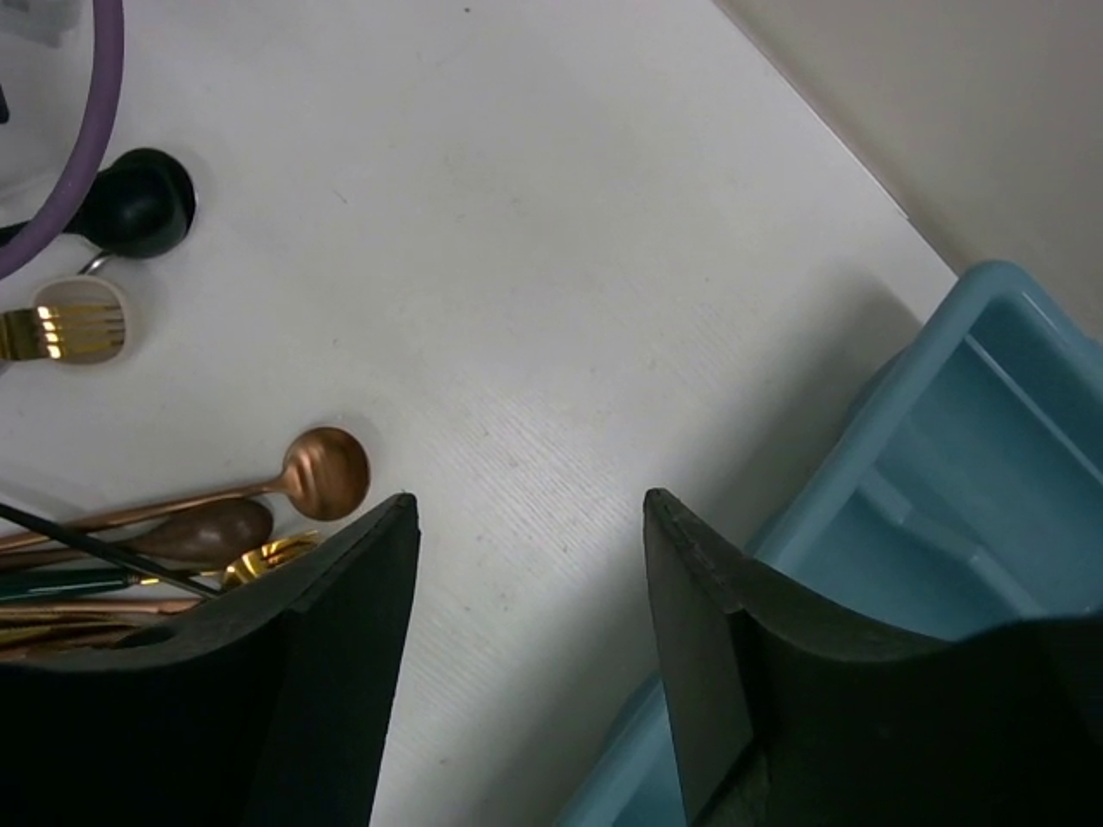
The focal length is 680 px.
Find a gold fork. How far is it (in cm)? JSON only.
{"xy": [62, 331], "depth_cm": 31.7}
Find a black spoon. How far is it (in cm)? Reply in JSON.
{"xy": [135, 214], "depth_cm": 32.1}
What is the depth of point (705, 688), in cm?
8.7
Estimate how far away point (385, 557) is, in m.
0.119
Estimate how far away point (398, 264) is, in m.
0.382
